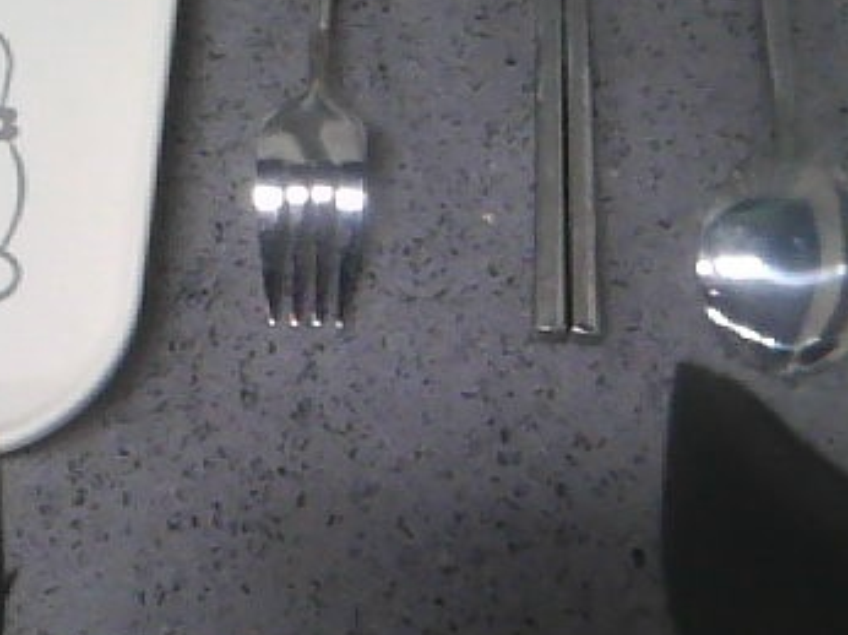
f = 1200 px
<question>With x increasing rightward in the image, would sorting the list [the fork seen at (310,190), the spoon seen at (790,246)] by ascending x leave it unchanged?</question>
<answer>Yes.</answer>
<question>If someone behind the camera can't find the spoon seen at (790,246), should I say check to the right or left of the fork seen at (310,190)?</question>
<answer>Right.</answer>
